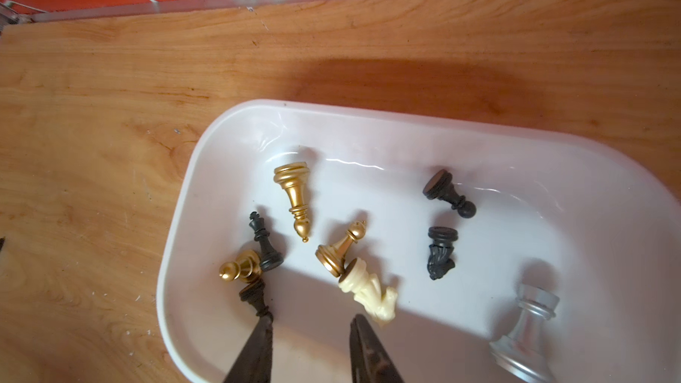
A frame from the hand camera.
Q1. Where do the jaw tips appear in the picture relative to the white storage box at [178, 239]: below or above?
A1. below

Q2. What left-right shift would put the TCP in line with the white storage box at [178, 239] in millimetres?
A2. 91 mm left

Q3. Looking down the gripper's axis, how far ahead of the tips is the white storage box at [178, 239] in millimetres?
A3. 73 mm

